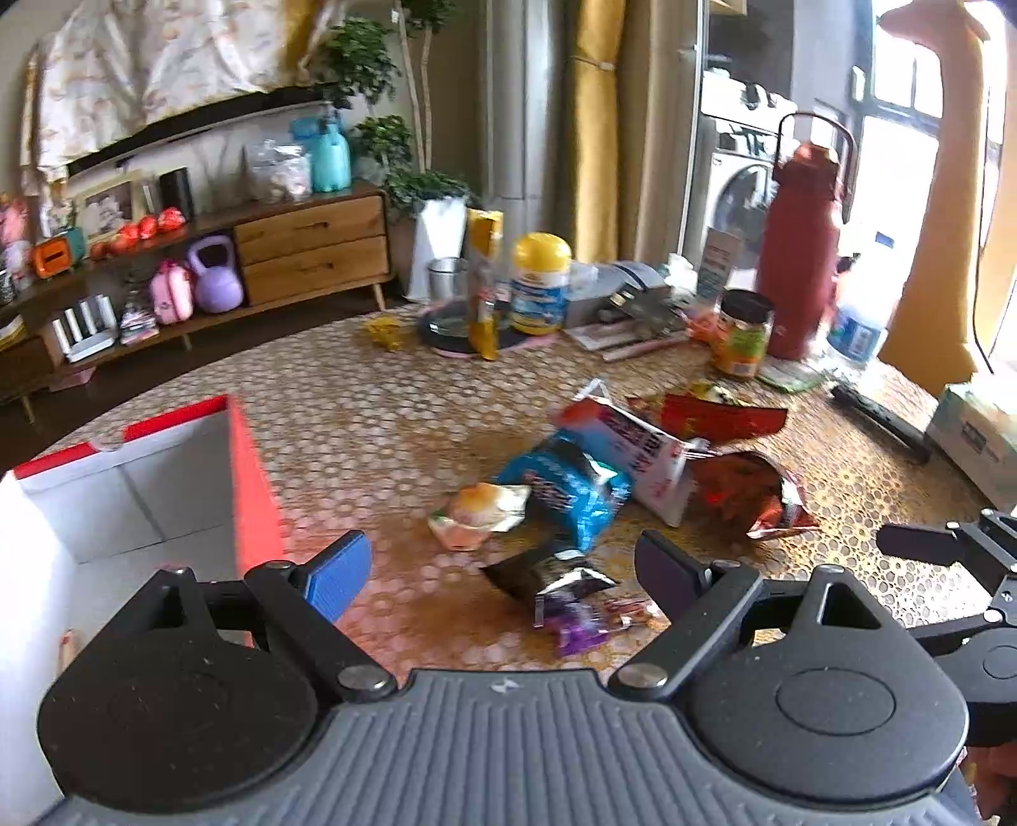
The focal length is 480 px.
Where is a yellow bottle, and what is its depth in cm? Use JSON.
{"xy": [541, 256], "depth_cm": 46.6}
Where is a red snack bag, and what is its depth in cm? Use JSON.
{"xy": [757, 497], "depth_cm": 27.4}
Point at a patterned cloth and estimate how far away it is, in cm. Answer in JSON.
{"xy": [365, 434], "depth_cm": 39.4}
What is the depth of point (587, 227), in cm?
150.2
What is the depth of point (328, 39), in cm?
107.3
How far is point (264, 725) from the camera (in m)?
0.045
